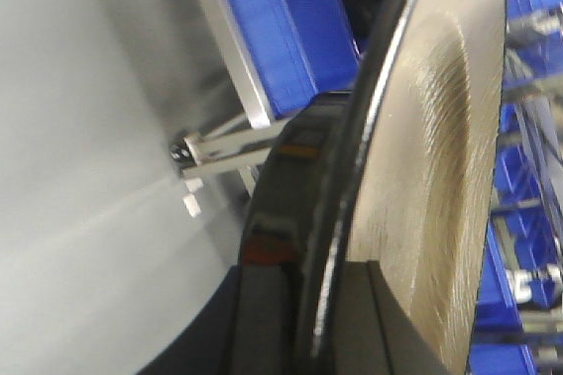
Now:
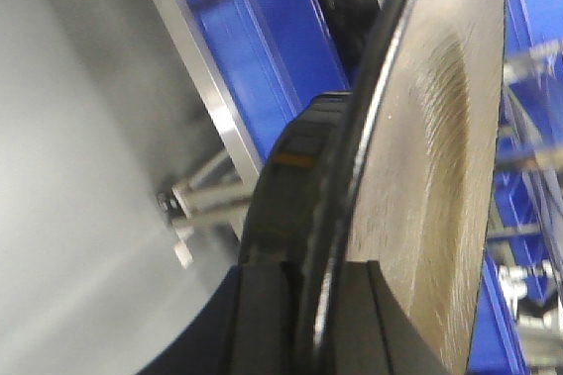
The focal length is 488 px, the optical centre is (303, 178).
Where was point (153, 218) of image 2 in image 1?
[163, 166]
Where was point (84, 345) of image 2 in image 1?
[92, 272]
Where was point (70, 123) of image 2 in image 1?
[93, 64]
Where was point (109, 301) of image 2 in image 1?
[118, 235]
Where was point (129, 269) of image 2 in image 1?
[138, 210]
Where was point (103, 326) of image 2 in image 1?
[111, 257]
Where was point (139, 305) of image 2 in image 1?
[146, 245]
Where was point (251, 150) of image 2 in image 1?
[261, 91]
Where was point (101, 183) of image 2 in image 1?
[118, 125]
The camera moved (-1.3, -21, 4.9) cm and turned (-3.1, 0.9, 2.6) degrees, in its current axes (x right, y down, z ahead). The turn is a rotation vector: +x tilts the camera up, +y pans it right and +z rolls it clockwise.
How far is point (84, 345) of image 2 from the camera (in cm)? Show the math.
Same point in image 1: (92, 272)
Lens distortion: small
Corrected for the turn = (92, 272) rotated by (3.1, -0.9, -2.6) degrees = (89, 255)
Parallax in y = 255 - 345 = -90 px
Pixels from centre = 255 - 178 = 77 px
Depth = (focal length · move down - pixels from centre · move ahead) / parallax = (488 · (-21) - 77 · 4.9) / (-90) = (-10248 - 377.3) / (-90) = -10625.3 / (-90) = 118.1 cm
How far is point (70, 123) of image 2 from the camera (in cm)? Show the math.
Same point in image 1: (93, 64)
Lens distortion: small
Corrected for the turn = (93, 64) rotated by (3.1, -0.9, -2.6) degrees = (75, 45)
Parallax in y = 45 - 123 = -78 px
Pixels from centre = 45 - 178 = -133 px
Depth = (focal length · move down - pixels from centre · move ahead) / parallax = (488 · (-21) - (-133) · 4.9) / (-78) = (-10248 - (-651.7)) / (-78) = -9596.3 / (-78) = 123.0 cm
